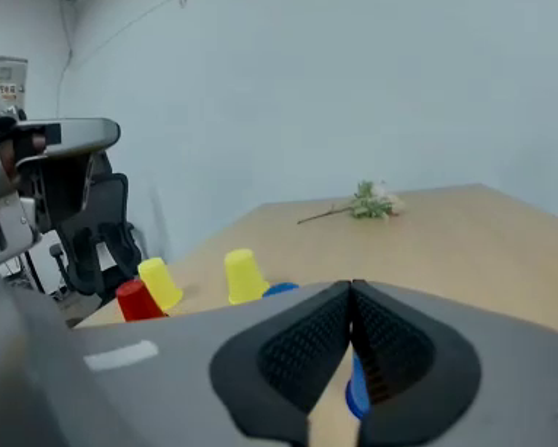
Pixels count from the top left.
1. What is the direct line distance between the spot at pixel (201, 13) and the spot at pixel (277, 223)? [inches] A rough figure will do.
52 in
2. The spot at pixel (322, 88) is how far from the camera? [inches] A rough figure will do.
35 in
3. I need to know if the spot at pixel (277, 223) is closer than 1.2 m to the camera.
yes
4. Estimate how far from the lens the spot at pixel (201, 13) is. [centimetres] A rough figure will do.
98 cm
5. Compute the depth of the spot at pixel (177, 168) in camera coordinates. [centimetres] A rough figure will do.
136 cm
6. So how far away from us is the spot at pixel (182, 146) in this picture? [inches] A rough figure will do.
51 in
